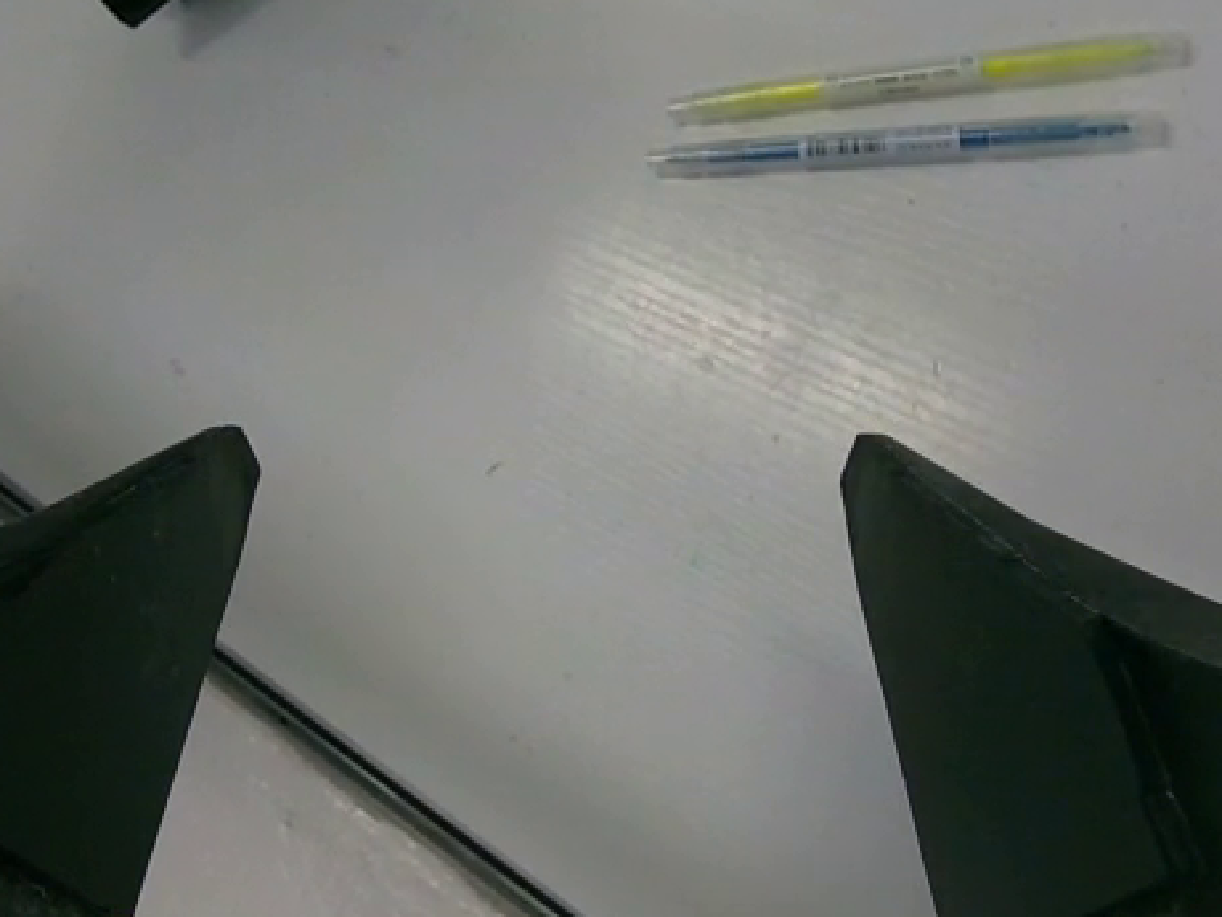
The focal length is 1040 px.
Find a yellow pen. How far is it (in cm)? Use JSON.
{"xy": [1122, 54], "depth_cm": 29.2}
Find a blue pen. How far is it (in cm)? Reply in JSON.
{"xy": [1074, 133], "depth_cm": 29.3}
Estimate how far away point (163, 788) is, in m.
0.123
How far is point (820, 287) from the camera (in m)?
0.320
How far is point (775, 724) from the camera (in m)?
0.300
